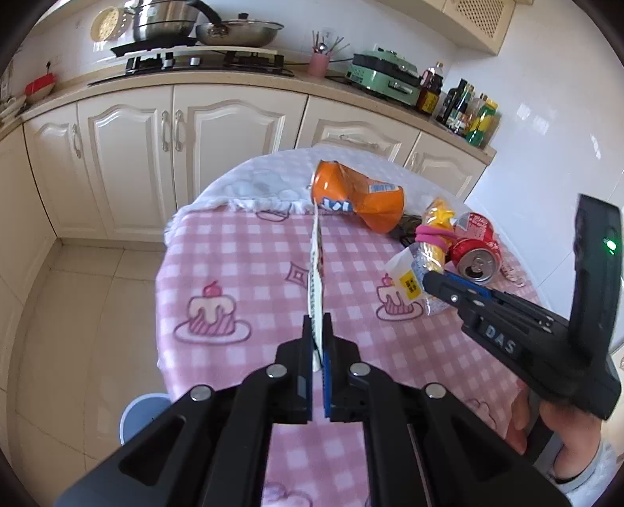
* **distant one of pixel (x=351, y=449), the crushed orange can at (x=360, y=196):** the crushed orange can at (x=360, y=196)
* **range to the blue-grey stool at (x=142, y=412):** 0.409m
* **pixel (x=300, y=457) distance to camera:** 0.108m
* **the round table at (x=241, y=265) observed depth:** 0.197m
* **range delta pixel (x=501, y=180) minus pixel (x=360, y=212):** 0.543m
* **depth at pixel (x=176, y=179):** 0.742m
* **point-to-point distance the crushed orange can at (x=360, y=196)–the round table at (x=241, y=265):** 0.137m
